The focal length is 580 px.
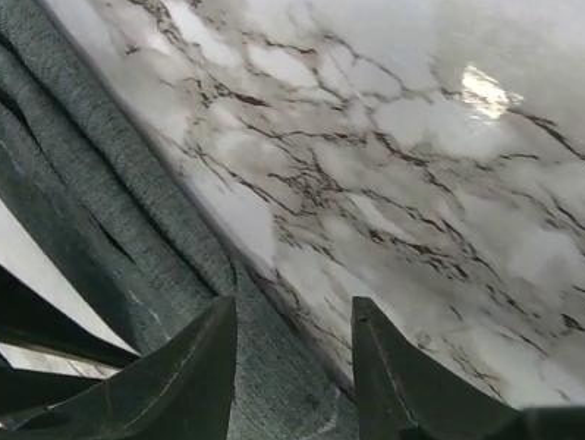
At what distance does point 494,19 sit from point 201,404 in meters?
0.096

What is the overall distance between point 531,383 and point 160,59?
14.7 cm

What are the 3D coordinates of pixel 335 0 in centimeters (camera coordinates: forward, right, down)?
(14.1, 1.0, -5.3)

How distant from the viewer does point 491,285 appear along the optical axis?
14.3 cm

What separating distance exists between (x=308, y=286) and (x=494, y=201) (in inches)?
2.79

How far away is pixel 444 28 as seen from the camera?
0.416 ft

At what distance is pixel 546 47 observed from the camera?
11.5 centimetres

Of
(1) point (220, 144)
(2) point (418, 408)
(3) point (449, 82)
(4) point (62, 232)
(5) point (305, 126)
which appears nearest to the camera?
(2) point (418, 408)

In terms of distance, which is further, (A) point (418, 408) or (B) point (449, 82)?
(B) point (449, 82)

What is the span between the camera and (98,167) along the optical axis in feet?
0.670

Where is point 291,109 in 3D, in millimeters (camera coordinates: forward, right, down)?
(162, 0, -31)

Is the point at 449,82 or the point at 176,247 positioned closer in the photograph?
the point at 449,82

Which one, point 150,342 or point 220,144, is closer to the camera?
point 220,144

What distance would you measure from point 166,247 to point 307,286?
0.051 meters

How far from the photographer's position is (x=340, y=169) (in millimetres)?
159

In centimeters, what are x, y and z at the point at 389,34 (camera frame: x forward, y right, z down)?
(13.5, 2.3, -4.4)

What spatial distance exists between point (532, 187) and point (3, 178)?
0.672 ft

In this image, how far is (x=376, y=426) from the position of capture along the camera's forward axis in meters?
0.092

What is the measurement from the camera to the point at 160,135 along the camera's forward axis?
0.666 ft

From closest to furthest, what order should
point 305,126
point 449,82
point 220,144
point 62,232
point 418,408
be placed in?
point 418,408 → point 449,82 → point 305,126 → point 220,144 → point 62,232

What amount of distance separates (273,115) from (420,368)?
0.313ft

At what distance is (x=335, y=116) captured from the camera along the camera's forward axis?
0.505ft

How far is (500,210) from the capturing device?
5.28 inches
